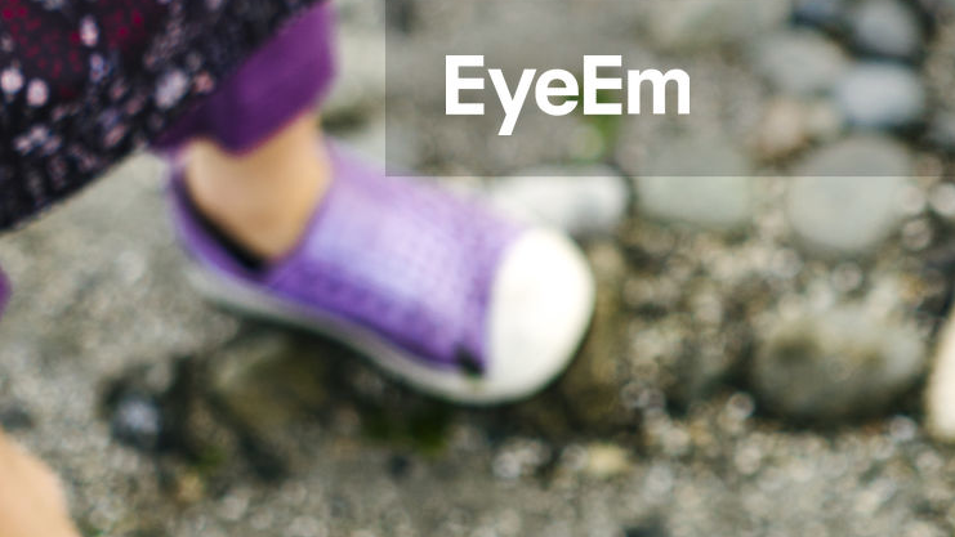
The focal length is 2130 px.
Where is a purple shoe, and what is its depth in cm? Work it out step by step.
Position in the image: (415, 283)
Edges: (177, 231), (587, 322)
Size in pixels = sqrt((587 - 177)^2 + (322 - 231)^2) = 420 px
Actual size ≈ 14.6 cm
Depth = focal length * actual size / size in pixels = 2130 * 14.6 / 420 = 74.0 cm
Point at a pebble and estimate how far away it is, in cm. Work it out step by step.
Position in the image: (835, 361)
Edges: (749, 379), (924, 344)
Size in pixels = sqrt((924 - 749)^2 + (379 - 344)^2) = 178 px
Actual size ≈ 6.0 cm
Depth = focal length * actual size / size in pixels = 2130 * 6.0 / 178 = 71.8 cm
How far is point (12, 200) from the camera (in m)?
0.57
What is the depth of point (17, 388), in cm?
74.0
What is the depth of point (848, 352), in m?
0.72
